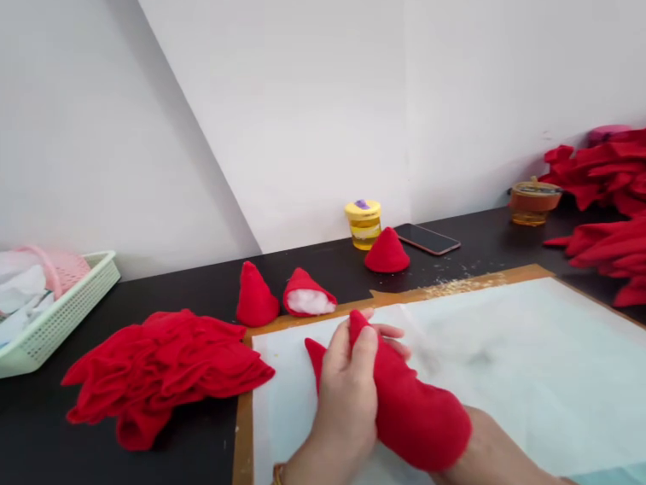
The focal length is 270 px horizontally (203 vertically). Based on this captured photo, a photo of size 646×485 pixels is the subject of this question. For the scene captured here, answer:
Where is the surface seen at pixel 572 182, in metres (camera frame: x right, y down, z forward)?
(0.639, -0.211, 0.728)

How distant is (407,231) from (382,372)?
1.913 feet

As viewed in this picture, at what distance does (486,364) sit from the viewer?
1.209 feet

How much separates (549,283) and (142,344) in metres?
0.654

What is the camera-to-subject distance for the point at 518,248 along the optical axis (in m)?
0.610

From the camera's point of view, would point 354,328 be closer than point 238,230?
Yes

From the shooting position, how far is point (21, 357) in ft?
1.463

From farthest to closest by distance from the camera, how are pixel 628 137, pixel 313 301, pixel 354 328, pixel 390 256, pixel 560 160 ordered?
pixel 560 160
pixel 628 137
pixel 390 256
pixel 313 301
pixel 354 328

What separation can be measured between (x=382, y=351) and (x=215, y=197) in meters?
0.518

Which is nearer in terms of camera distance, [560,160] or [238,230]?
[238,230]

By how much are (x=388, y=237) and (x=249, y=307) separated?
31.1cm

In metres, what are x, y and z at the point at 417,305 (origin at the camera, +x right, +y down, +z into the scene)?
(0.160, 0.142, 0.501)

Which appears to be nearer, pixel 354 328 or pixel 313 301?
pixel 354 328

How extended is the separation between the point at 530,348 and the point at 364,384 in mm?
251

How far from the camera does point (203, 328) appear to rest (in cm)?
43.8

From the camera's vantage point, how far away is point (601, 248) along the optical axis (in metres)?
0.493

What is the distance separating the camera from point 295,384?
401mm

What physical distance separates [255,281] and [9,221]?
0.896 metres

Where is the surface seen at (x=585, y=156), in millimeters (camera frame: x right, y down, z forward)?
(669, -296, 716)

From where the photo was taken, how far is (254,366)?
1.345 feet

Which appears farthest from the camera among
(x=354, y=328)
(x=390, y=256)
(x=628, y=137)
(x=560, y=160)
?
(x=560, y=160)

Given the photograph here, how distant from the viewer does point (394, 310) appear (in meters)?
0.500

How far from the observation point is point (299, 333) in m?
0.479
